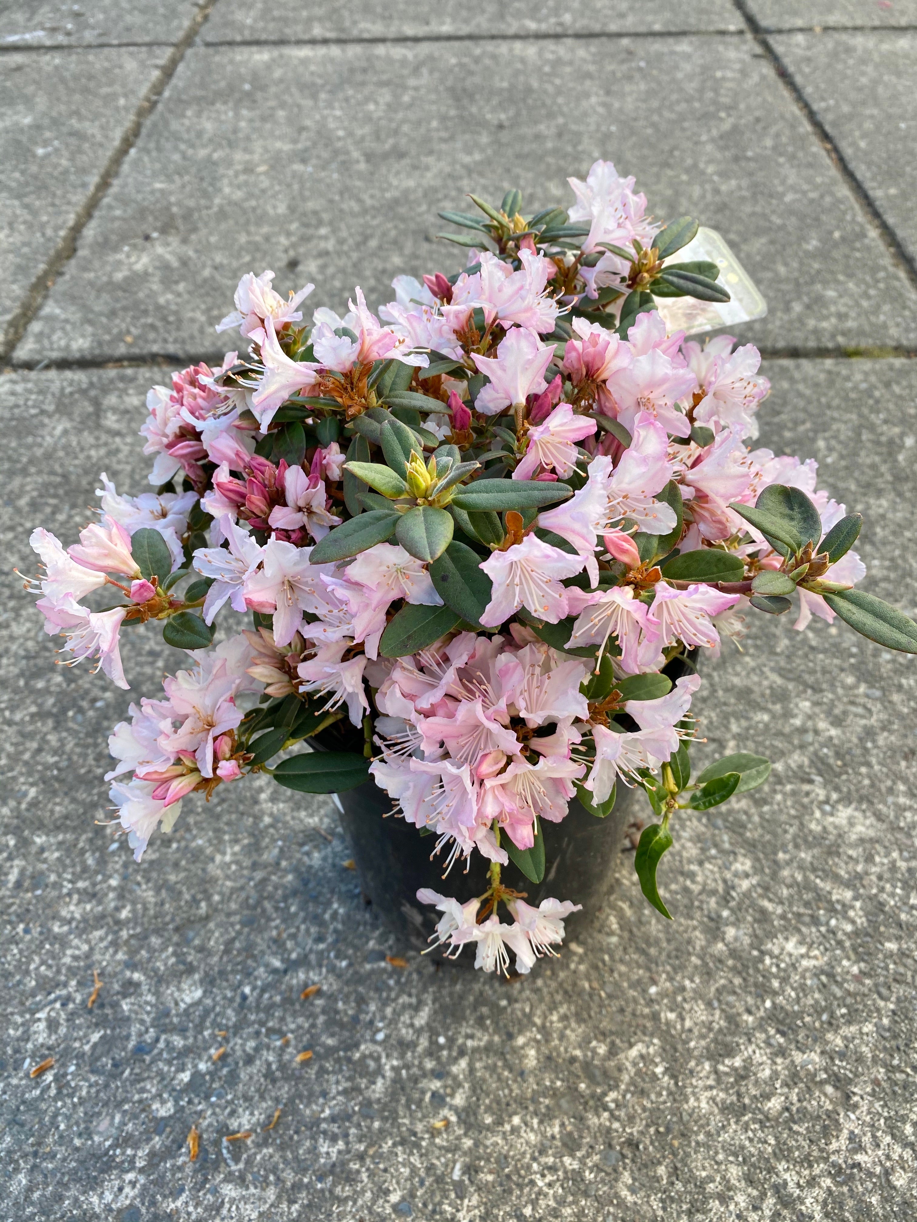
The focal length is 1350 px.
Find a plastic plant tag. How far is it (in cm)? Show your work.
Pixel: (729, 280)
Endpoints: (697, 334), (728, 247)
Apparent size = √((728 - 697)² + (334 - 247)²) = 92 px
Physical size ≈ 5.2 cm
Distance from the camera = focal length · physical size / apparent size = 1350 · 5.2 / 92 = 76.3 cm
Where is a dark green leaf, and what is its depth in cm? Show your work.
Pixel: (509, 494)
Endpoints: (452, 498), (572, 490)
Apparent size = √((572 - 452)² + (498 - 490)²) = 120 px
Physical size ≈ 5.0 cm
Distance from the camera = focal length · physical size / apparent size = 1350 · 5.0 / 120 = 56.2 cm
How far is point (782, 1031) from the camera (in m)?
0.838
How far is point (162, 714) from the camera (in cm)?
63.7
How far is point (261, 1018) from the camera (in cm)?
85.1
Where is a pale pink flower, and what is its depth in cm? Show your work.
Pixel: (528, 581)
Endpoints: (481, 617), (579, 556)
Apparent size = √((579 - 481)² + (617 - 556)²) = 115 px
Physical size ≈ 4.7 cm
Distance from the camera = focal length · physical size / apparent size = 1350 · 4.7 / 115 = 55.2 cm
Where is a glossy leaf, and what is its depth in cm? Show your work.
Pixel: (323, 772)
Endpoints: (274, 775), (368, 769)
Apparent size = √((368 - 274)² + (775 - 769)²) = 94 px
Physical size ≈ 4.7 cm
Distance from the camera = focal length · physical size / apparent size = 1350 · 4.7 / 94 = 67.5 cm
